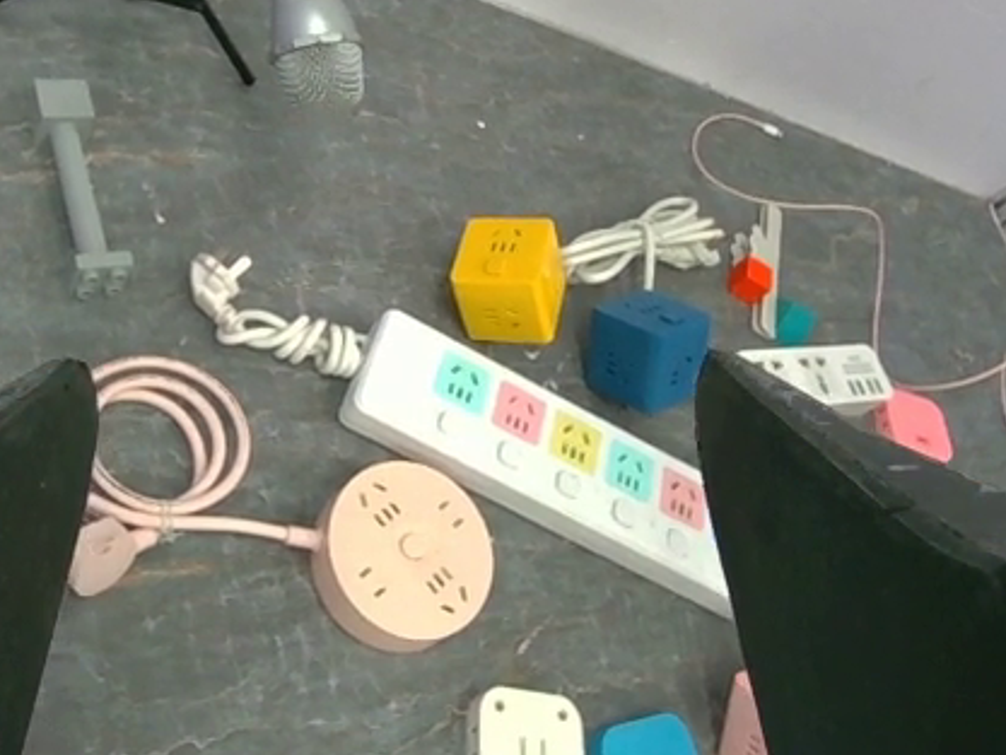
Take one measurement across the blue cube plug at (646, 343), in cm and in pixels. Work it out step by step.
Real size ≈ 7.8 cm
Edges: (626, 407), (661, 296)
Size in the image = √((661 - 626)² + (407 - 296)²) = 116 px
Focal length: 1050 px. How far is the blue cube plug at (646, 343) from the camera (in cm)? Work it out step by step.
Distance from the camera = focal length × real size / size in the image = 1050 × 7.8 / 116 = 70.6 cm
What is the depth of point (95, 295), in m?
0.60
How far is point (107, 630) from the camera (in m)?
0.51
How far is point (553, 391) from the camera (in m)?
0.71
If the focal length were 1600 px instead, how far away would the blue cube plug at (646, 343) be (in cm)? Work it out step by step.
Distance from the camera = focal length × real size / size in the image = 1600 × 7.8 / 116 = 107.6 cm
